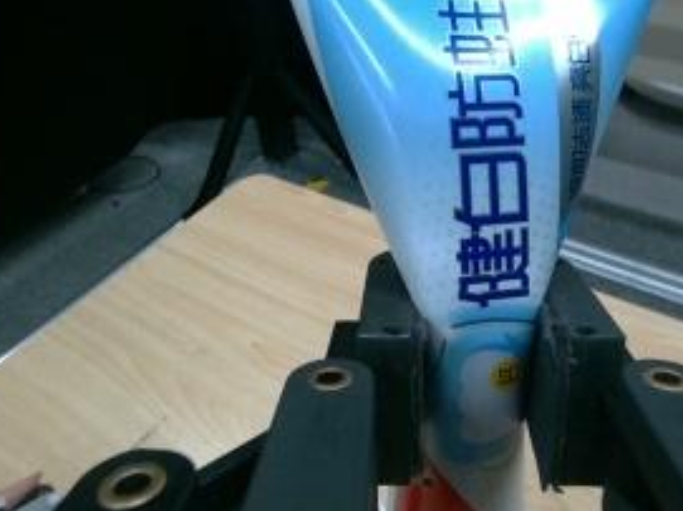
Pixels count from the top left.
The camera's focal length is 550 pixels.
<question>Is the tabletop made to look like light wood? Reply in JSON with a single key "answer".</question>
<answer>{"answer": "yes"}</answer>
<question>Which is further into the scene, the spot at pixel (129, 137) or the spot at pixel (442, 482)? Use a full sentence.</question>
<answer>In this photo, of the spot at pixel (129, 137) and the spot at pixel (442, 482), the more distant one is the spot at pixel (129, 137).</answer>
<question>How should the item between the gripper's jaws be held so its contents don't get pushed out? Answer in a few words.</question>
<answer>Grip gently, without squeezing hard.</answer>
<question>Compute the depth of the spot at pixel (187, 1) in camera coordinates. [inches] Use a full sentence.</question>
<answer>As far as I can tell, the spot at pixel (187, 1) is 60.0 inches from the camera.</answer>
<question>I'm wondering how far the tube near (490, 144) is from the spot at pixel (414, 124). [inches] Use a full sentence.</question>
<answer>The actual distance between the spot at pixel (414, 124) and the tube near (490, 144) is close to 0.4 inches.</answer>
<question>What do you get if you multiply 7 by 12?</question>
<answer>Seven times twelve is 84.</answer>
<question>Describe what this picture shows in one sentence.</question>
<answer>A black gripper holds a shiny blue-and-white tube with Chinese lettering above a light wooden table, with a grey floor behind it.</answer>
<question>What depth does the camera see the tube near (490, 144) at? [inches] Use a full sentence.</question>
<answer>The range from the camera to the tube near (490, 144) is 2.9 inches.</answer>
